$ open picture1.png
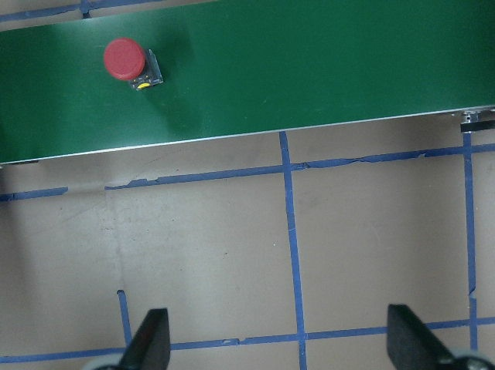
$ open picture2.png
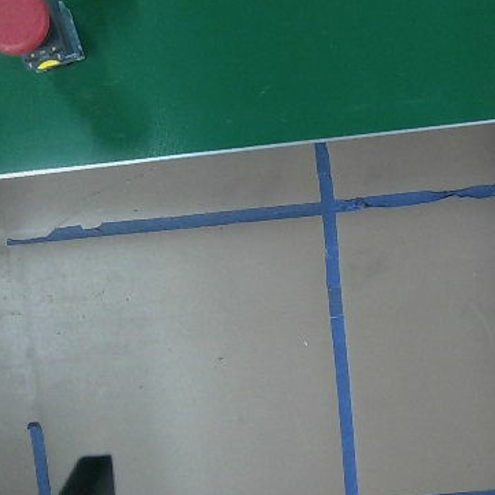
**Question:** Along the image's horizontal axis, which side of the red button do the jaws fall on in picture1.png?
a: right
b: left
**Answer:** a

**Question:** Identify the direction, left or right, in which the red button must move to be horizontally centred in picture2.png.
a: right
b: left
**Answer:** a

